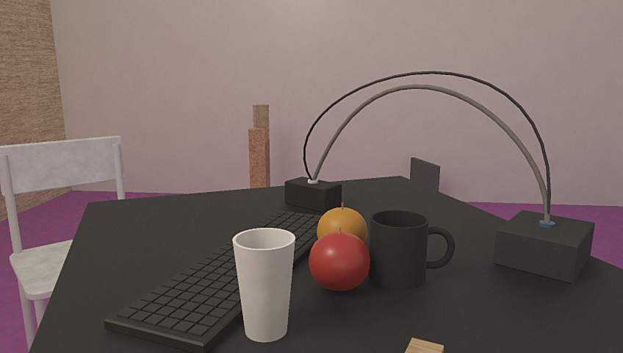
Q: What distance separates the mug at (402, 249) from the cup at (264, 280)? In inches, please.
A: Around 8.2 inches
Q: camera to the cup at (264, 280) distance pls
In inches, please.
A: Around 18.6 inches
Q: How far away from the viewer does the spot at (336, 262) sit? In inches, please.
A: Around 22.6 inches
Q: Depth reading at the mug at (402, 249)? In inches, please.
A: Around 23.6 inches
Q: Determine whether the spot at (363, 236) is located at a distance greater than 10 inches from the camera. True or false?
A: True
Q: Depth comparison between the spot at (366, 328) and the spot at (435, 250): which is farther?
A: The spot at (435, 250)
